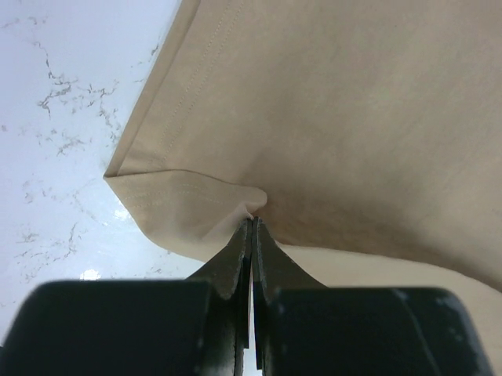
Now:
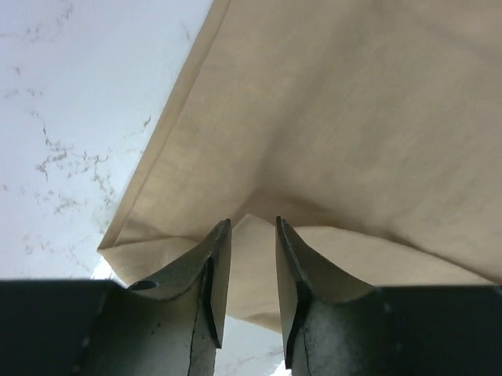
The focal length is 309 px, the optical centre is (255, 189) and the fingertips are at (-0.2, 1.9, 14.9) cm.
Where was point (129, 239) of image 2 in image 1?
[132, 170]
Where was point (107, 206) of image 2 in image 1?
[113, 143]
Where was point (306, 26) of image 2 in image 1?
out of view
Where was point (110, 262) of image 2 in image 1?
[115, 190]
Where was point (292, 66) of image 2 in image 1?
out of view
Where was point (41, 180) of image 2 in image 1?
[43, 118]
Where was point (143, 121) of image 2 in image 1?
[149, 50]
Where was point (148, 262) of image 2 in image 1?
[151, 193]
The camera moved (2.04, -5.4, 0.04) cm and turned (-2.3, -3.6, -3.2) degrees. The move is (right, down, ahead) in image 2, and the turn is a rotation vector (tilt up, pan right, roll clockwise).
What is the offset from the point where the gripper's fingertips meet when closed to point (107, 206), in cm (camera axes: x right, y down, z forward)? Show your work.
Same point in image 1: (113, 143)
Lens distortion: small
Without the rotation = (113, 143) rotated by (2.3, 3.6, 3.2) degrees = (138, 124)
Disparity in y = 124 - 206 = -82 px
Pixels from centre = 124 - 189 = -65 px
Depth = (focal length × move down - pixels from centre × move ahead) / disparity = (309 × (-5.4) - (-65) × 0.04) / (-82) = (-1668.6 - (-2.6)) / (-82) = -1666 / (-82) = 20.3 cm
Right of the camera = (x - centre x) × depth / focal length = (107 - 255) × 20.3 / 309 = -9.7 cm
Down from the camera = (y - centre y) × depth / focal length = (206 - 189) × 20.3 / 309 = 1.1 cm
From the fingertips = (right, down, depth) - fingertips = (-9.7, 1.1, 20.3) - (-0.2, 1.9, 14.9) = (-9.5, -0.8, 5.4) cm
Between the fingers? no
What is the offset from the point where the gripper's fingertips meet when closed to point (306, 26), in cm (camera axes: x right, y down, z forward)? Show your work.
Same point in image 1: out of view, so can't triangulate
Depth ≈ 16.4 cm
Right of the camera = (x - centre x) × depth / focal length = (306 - 255) × 16.4 / 309 = 2.7 cm
Down from the camera = (y - centre y) × depth / focal length = (26 - 189) × 16.4 / 309 = -8.7 cm
From the fingertips = (right, down, depth) - fingertips = (2.7, -8.7, 16.4) - (-0.2, 1.9, 14.9) = (2.9, -10.6, 1.5) cm
Between the fingers? no
